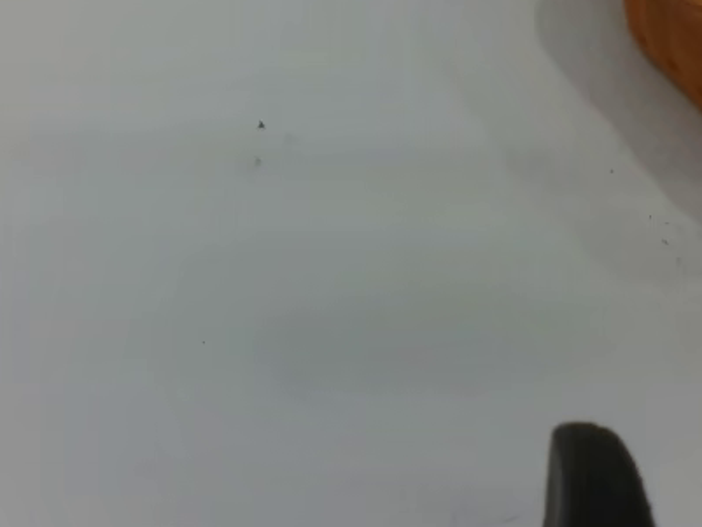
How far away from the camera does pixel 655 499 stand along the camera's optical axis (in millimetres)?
424

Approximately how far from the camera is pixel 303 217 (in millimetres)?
487

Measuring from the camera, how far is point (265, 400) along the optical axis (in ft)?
1.470

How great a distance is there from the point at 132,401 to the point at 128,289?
0.052m

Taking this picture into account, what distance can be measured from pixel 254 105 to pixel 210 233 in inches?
2.82

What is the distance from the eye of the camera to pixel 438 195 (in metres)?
0.490

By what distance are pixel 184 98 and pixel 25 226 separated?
0.096 meters

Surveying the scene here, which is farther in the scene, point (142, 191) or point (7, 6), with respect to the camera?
point (7, 6)

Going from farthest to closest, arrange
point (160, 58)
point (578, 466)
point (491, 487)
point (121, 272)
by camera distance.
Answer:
point (160, 58)
point (121, 272)
point (491, 487)
point (578, 466)

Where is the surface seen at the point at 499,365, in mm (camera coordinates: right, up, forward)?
(63, -43, 451)

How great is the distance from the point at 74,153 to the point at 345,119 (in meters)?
0.128

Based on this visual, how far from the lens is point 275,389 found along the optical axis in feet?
1.476

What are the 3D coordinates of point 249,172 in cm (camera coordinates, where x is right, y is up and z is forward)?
(-4.7, 4.2, 49.9)

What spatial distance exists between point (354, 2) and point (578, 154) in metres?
0.140

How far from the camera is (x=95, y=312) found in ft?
1.539

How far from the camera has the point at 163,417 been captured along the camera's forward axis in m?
0.446

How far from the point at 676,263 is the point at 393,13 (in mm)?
189

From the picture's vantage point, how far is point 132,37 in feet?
1.759

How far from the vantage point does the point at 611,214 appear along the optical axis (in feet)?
1.582

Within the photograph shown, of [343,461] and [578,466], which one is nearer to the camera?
[578,466]

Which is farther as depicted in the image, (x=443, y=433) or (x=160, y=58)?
(x=160, y=58)

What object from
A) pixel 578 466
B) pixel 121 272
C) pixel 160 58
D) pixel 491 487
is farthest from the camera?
pixel 160 58

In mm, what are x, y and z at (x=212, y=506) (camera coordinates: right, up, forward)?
(-55, -97, 428)
